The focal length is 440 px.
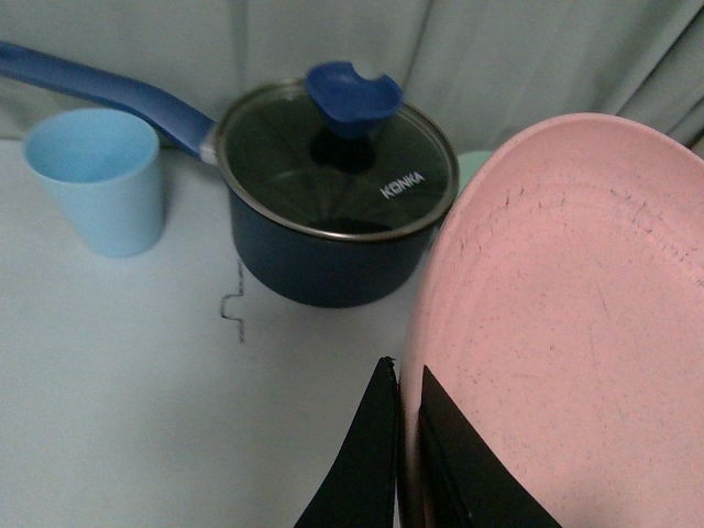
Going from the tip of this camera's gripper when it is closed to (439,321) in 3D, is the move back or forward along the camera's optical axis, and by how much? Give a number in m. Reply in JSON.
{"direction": "forward", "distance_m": 0.018}

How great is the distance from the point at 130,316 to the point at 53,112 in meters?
0.18

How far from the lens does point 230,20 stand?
303 mm

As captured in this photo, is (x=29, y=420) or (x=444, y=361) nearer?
(x=444, y=361)

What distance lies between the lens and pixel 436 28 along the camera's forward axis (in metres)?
0.32

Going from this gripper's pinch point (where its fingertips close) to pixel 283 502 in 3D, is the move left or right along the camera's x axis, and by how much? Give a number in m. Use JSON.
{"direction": "left", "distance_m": 0.048}

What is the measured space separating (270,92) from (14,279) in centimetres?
22.5

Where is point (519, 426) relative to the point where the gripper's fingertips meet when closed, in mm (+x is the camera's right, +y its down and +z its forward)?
(38, 22, 21)

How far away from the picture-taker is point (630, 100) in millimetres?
414

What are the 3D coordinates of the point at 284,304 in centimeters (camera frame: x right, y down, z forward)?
(-5.1, 2.5, 33.0)

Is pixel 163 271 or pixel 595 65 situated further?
pixel 595 65

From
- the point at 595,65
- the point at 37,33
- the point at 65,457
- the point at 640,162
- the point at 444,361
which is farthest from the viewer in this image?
the point at 595,65

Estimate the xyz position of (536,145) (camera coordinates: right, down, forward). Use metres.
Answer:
(0.060, -0.041, 0.143)

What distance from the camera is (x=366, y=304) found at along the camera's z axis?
34.2 cm

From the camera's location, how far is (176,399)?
0.27m

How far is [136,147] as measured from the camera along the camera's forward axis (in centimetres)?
30.7

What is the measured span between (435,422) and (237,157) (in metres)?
0.25

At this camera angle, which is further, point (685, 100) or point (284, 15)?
point (685, 100)

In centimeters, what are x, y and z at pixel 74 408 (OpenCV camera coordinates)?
(-16.6, 8.2, 26.0)

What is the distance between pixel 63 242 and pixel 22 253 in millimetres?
27

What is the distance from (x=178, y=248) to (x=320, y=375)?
0.502 feet

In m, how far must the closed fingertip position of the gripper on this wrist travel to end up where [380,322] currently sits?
0.23

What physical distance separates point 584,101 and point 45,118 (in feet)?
1.56

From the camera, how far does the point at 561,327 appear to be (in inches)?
5.62

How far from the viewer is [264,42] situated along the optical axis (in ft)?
1.03

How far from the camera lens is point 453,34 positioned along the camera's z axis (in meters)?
0.33

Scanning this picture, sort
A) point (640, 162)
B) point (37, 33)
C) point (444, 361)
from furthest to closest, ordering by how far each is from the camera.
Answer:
point (37, 33) → point (640, 162) → point (444, 361)
